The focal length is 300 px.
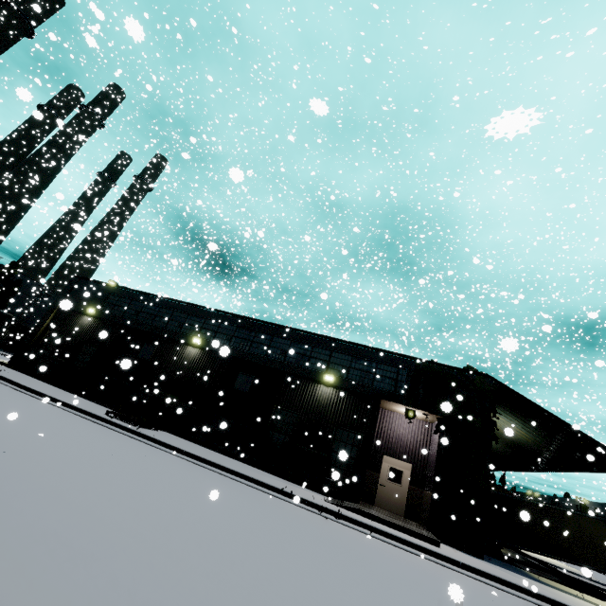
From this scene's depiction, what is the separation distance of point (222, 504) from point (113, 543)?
14.1 ft

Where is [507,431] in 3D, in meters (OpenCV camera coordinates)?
(2.44, 1.53, 3.60)

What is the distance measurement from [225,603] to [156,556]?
1.18 metres

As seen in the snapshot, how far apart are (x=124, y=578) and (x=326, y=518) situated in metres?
9.01

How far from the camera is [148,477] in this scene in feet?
25.6

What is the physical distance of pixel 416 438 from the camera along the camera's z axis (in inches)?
663

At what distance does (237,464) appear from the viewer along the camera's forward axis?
14422 millimetres

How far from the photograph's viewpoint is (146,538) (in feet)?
14.9

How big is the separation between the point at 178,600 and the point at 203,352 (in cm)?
1684

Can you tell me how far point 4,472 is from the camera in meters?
5.03

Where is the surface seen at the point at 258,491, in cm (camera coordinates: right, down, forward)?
(-163, 701, 1124)

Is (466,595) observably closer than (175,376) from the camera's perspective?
Yes

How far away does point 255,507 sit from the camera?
8.70 m

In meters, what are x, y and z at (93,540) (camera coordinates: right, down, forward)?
(-2.74, 3.10, 3.96)

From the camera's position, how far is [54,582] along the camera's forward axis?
2.95 meters

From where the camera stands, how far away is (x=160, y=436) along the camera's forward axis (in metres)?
14.6

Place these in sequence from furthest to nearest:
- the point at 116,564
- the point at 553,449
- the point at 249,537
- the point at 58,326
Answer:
the point at 58,326
the point at 553,449
the point at 249,537
the point at 116,564

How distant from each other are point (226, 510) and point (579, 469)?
19418 millimetres

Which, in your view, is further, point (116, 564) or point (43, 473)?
point (43, 473)

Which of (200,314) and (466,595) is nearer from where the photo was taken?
(466,595)

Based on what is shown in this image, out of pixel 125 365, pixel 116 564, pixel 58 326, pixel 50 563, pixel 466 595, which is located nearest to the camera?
pixel 50 563

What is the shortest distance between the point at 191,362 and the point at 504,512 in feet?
72.8

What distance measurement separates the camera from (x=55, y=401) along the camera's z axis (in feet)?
47.5
